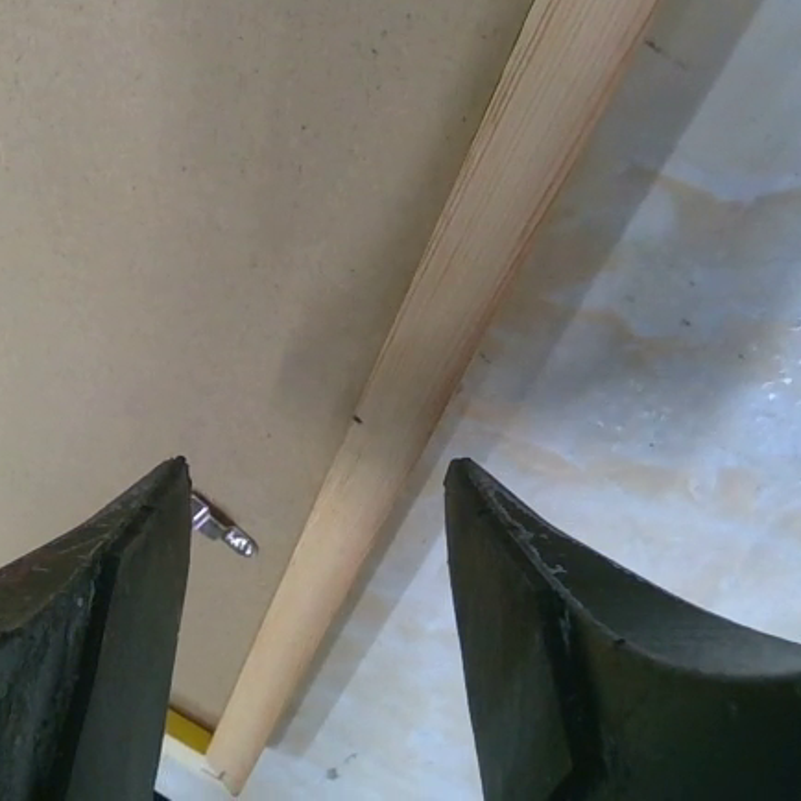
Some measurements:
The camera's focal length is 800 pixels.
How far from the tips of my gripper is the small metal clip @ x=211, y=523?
The distance from the fingertips to the small metal clip @ x=211, y=523 is 75 mm.

